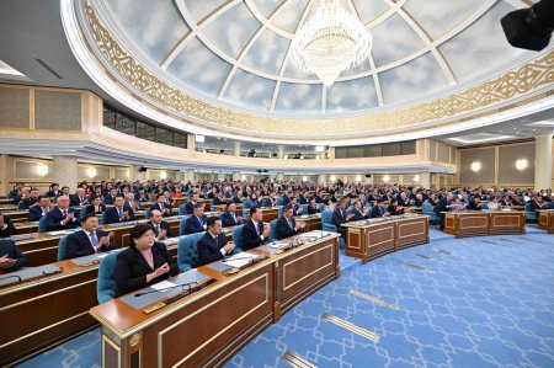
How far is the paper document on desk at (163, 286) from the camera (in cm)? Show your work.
Endpoints: (150, 286), (177, 285)
Actual size ≈ 27.2 cm
Size in pixels = √((177 - 150)² + (286 - 285)²) = 27 px
Focal length ≈ 240 px
Distance = focal length × actual size / size in pixels = 240 × 27.2 / 27 = 241.8 cm
